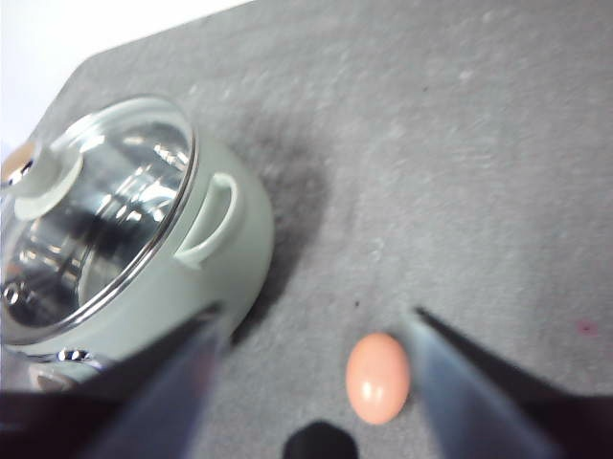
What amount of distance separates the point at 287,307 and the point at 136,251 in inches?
6.72

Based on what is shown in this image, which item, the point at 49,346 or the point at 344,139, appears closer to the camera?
the point at 49,346

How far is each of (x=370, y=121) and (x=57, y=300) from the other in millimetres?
348

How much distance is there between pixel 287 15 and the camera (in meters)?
0.641

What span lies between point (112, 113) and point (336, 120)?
0.225 metres

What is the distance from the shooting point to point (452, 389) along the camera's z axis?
9.5 cm

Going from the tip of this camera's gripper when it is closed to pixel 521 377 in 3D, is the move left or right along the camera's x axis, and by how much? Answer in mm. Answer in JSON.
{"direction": "right", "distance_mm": 42}

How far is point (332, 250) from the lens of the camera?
394 millimetres

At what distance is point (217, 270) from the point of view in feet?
1.077

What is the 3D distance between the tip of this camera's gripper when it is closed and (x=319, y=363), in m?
0.227

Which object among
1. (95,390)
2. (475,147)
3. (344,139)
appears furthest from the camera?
(344,139)

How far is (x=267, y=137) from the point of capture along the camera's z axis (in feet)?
1.697

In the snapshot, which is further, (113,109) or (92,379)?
(113,109)

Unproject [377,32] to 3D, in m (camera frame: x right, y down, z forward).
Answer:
(0.077, -0.238, 0.525)

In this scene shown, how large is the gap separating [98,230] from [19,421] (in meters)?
0.420

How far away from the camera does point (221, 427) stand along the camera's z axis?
13.93 inches

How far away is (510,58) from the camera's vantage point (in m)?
0.411

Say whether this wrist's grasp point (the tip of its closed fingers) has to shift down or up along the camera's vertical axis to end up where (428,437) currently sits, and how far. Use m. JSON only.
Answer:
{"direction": "down", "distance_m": 0.112}

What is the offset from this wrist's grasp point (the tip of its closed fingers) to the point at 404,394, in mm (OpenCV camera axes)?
(59, 83, 150)

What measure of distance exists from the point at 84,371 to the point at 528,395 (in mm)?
325

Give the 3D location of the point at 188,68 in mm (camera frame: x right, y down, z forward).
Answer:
(-203, -258, 699)

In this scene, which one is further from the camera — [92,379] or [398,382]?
[398,382]

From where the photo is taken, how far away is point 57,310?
387mm

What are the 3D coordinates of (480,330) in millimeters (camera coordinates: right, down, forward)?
(116, 71, 302)

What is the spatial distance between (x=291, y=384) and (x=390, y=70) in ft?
1.133

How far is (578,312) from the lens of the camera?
28.1 cm

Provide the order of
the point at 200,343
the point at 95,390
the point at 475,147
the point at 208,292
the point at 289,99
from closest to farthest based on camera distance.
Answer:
the point at 95,390 < the point at 200,343 < the point at 208,292 < the point at 475,147 < the point at 289,99
